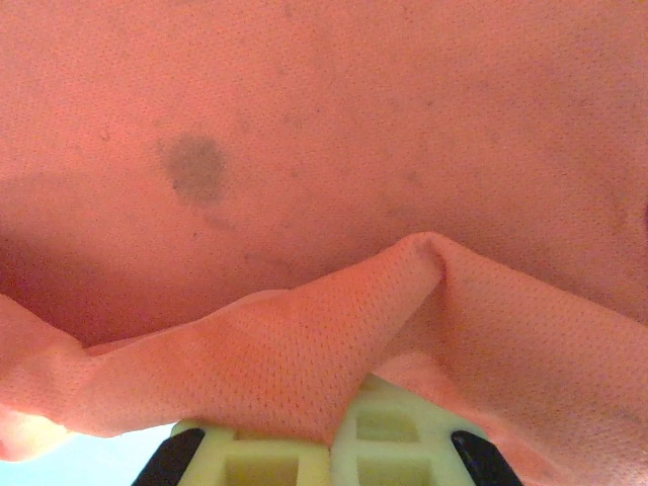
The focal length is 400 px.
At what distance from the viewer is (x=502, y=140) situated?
10.4 cm

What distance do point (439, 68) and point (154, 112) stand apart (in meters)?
0.081

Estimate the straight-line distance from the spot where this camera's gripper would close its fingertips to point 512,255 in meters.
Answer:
0.064

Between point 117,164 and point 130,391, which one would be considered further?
point 117,164

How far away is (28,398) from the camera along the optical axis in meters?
0.085

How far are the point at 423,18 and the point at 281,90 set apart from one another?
0.041 metres

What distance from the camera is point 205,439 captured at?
61 millimetres

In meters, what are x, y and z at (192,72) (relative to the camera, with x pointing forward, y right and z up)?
(0.112, -0.037, 0.049)

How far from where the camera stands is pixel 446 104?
104mm

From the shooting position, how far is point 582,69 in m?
0.095

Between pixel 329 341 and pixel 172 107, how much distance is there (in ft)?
0.281

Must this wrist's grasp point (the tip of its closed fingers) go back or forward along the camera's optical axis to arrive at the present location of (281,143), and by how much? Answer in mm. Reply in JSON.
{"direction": "forward", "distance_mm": 21}

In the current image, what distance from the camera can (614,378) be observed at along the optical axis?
7.6 cm

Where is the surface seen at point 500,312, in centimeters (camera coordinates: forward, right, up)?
(8.4, 3.8, -1.5)

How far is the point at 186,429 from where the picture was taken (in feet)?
0.209

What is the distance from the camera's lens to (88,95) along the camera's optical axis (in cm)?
11.8

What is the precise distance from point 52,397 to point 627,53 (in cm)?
15.0

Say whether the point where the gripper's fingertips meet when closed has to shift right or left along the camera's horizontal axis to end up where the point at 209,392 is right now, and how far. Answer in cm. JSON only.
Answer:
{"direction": "left", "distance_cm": 2.1}

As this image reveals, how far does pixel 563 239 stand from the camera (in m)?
0.109

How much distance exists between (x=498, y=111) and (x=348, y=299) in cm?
6.5

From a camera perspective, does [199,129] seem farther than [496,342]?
Yes

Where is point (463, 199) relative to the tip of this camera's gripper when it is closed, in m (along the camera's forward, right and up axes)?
(0.017, 0.038, 0.046)

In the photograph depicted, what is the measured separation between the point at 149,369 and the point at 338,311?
1.49 inches

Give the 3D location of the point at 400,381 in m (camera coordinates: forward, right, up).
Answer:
(0.104, 0.021, -0.036)
